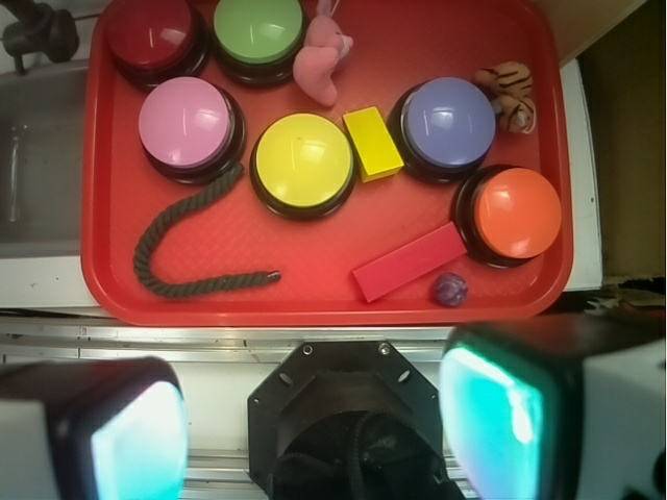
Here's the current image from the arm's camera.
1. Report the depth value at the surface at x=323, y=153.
I'd say 0.260 meters.
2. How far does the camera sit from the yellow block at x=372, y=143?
0.276 meters or so.
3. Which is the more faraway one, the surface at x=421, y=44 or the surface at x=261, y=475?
I'd go with the surface at x=421, y=44.
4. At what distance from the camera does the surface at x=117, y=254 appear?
Around 0.282 meters.
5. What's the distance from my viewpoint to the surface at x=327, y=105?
I'd say 0.290 meters.
